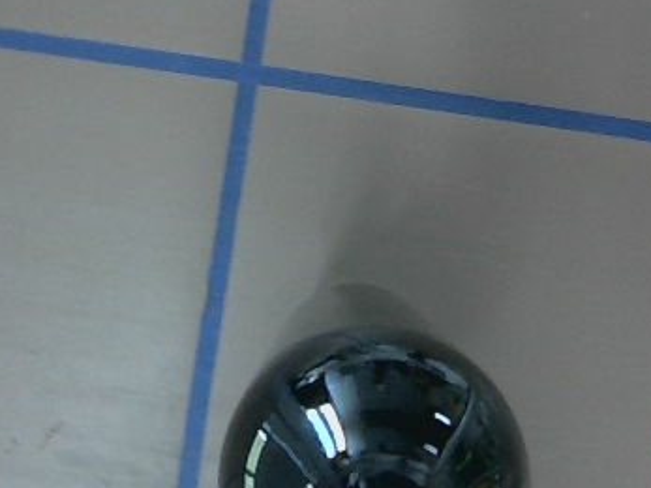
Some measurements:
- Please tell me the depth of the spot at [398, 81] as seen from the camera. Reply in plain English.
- In this image, the depth of the spot at [398, 81] is roughly 42.8 cm.
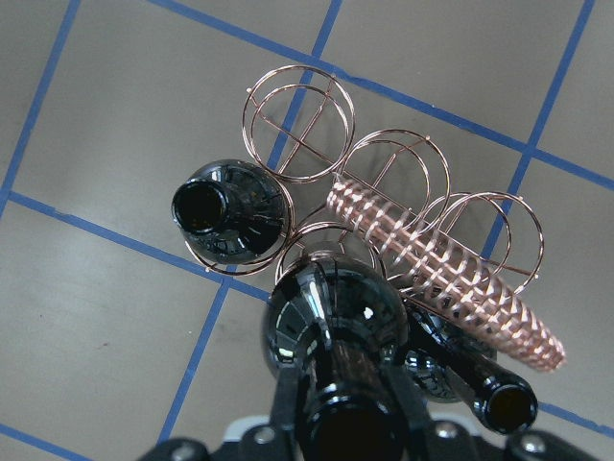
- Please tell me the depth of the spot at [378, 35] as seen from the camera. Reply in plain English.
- In this image, the depth of the spot at [378, 35] is roughly 43.9 cm.
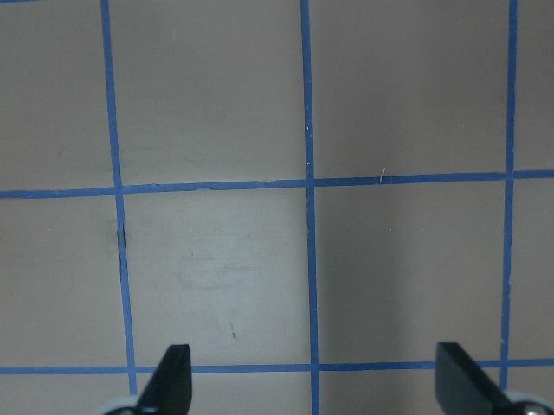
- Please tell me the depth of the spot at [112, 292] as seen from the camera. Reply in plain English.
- In this image, the depth of the spot at [112, 292] is roughly 51.7 cm.
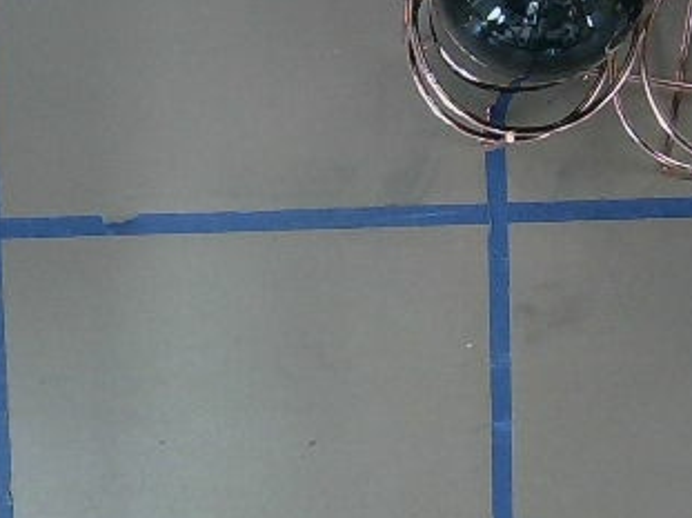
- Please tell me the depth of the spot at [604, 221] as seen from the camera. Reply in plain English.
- In this image, the depth of the spot at [604, 221] is roughly 48.5 cm.
